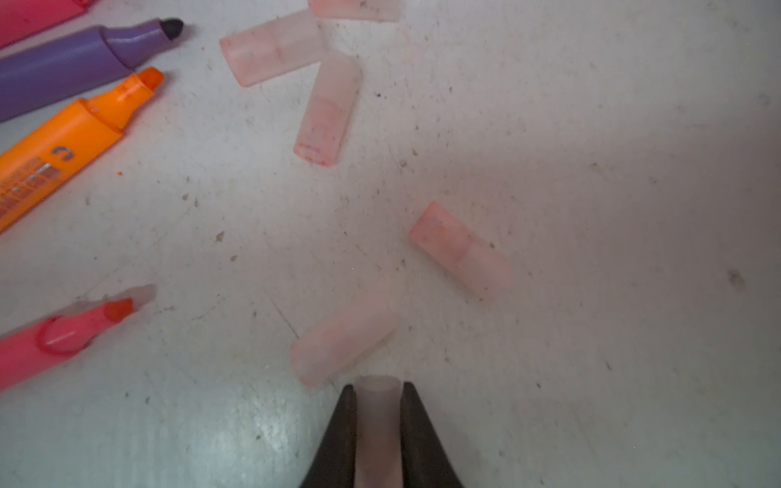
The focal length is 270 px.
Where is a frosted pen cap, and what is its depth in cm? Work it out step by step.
Pixel: (283, 44)
Edge pixels: (228, 64), (320, 31)
Size in the image = sqrt((320 - 228)^2 + (64 - 31)^2) = 98 px
Physical size: about 3.5 cm
Depth = focal length * physical size / size in the image = 270 * 3.5 / 98 = 9.6 cm
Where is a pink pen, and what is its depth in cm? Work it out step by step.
Pixel: (55, 339)
Edge pixels: (52, 317), (71, 357)
Size in the image = sqrt((71 - 52)^2 + (357 - 317)^2) = 44 px
Physical size: about 1.4 cm
Depth = focal length * physical size / size in the image = 270 * 1.4 / 44 = 8.6 cm
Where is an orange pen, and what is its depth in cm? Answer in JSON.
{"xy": [82, 131], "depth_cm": 9.6}
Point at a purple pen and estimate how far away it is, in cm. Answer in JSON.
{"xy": [66, 66], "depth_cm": 9.9}
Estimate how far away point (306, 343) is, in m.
0.100
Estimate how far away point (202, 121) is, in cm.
10.8
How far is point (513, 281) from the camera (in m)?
0.103
